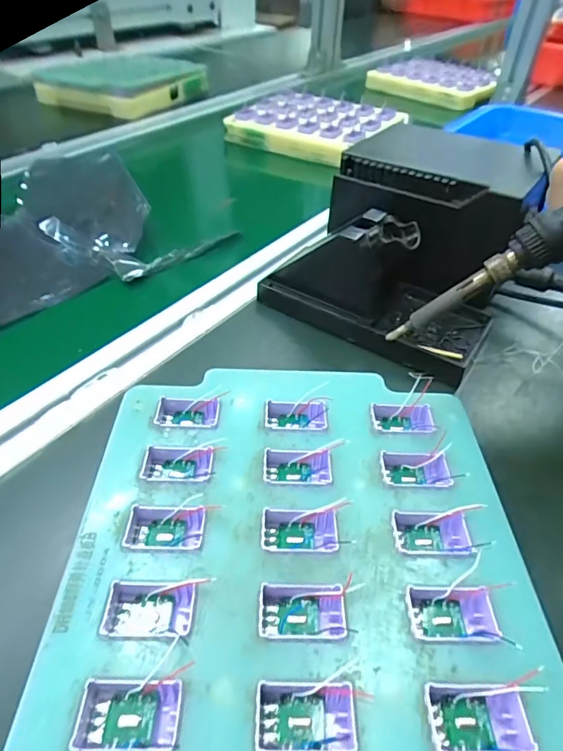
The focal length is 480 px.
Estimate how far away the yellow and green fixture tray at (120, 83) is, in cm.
73.5
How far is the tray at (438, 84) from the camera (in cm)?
84.5
